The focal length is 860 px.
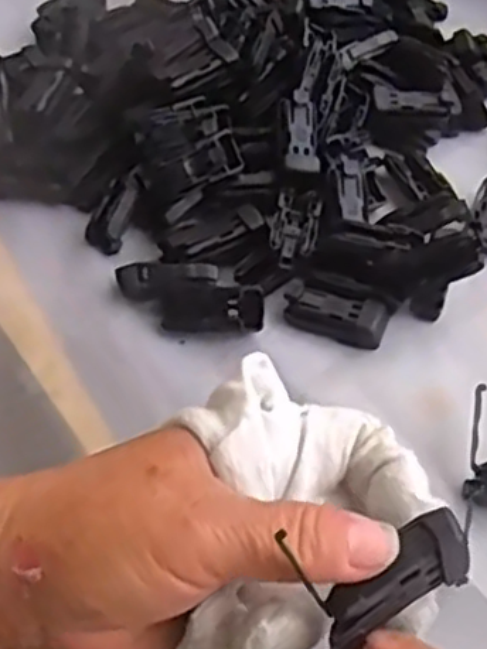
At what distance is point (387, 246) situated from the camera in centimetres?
39.5

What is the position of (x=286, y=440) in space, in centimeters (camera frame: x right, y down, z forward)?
(1.4, 3.6, 26.9)

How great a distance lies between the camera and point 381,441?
27.4 cm

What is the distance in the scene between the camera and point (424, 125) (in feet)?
1.540

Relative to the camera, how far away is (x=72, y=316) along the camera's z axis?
39.8 centimetres

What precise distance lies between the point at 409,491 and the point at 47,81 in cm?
31.7

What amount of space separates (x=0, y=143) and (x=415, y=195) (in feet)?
0.715

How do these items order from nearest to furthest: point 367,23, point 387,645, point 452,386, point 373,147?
point 387,645 → point 452,386 → point 373,147 → point 367,23

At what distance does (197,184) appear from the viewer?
433mm

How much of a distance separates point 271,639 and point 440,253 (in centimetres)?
20.2

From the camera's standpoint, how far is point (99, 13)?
540 mm

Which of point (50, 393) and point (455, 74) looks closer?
point (50, 393)

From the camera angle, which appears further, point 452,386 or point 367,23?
point 367,23

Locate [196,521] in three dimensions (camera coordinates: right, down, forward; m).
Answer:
(-0.012, 0.053, 0.235)

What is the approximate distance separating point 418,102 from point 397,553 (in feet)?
0.973

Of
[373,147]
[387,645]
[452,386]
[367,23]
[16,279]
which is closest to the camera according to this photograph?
[387,645]

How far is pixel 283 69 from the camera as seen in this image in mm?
474

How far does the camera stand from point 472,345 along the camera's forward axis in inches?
15.43

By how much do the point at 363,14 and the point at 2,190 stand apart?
0.252 meters

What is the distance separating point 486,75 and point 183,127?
0.633 ft

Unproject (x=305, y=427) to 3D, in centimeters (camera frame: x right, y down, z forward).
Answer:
(2.0, 3.3, 27.4)

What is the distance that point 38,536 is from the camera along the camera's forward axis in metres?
0.245
